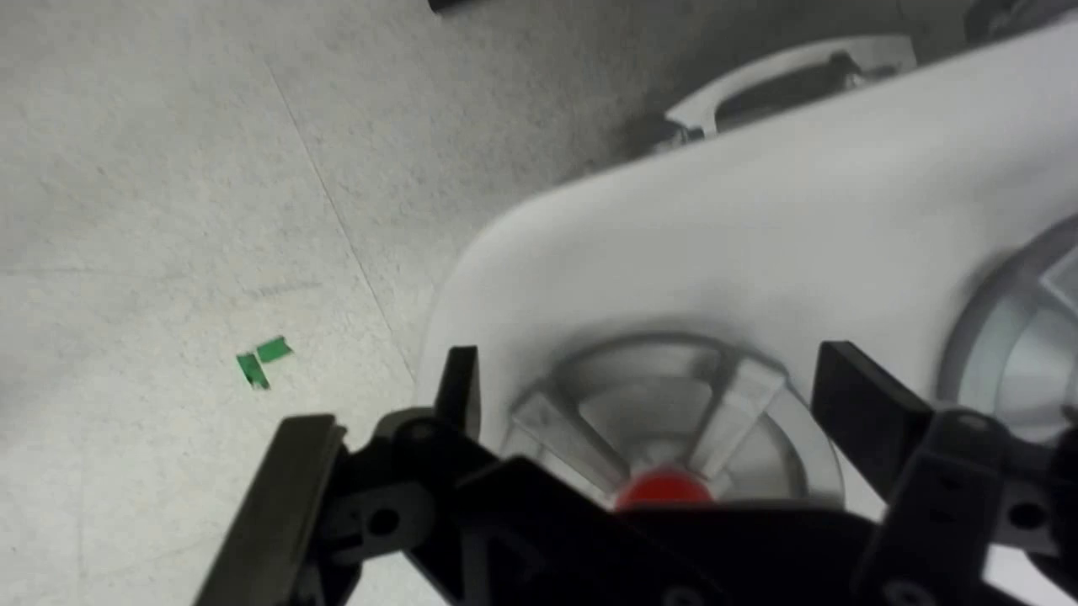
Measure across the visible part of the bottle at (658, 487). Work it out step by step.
Actual size: about 2.8 cm
Opposite edges: (625, 490), (704, 485)
Size in pixels = sqrt((704 - 625)^2 + (490 - 485)^2) = 79 px
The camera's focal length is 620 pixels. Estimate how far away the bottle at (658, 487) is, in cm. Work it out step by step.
Depth = focal length * actual size / size in pixels = 620 * 2.8 / 79 = 22.0 cm
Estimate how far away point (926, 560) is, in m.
0.076
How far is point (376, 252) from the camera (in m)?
0.716
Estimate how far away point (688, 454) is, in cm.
22.1
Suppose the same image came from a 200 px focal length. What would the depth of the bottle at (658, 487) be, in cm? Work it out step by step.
Depth = focal length * actual size / size in pixels = 200 * 2.8 / 79 = 7.1 cm
